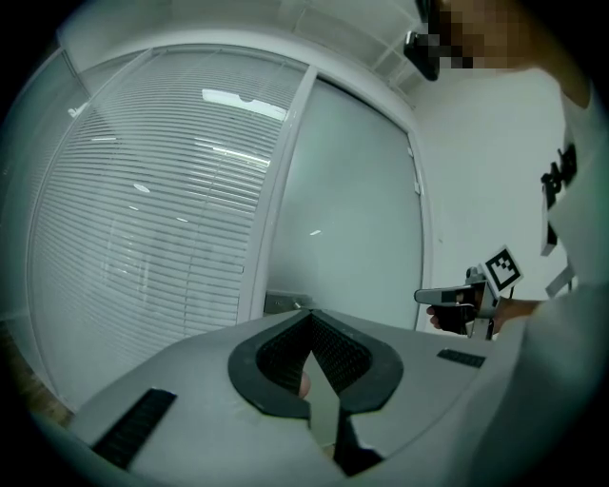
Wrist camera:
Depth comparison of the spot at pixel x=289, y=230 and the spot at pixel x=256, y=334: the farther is the spot at pixel x=289, y=230.
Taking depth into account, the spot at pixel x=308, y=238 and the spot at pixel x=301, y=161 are 11 inches apart.
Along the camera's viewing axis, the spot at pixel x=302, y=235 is 18 inches out.
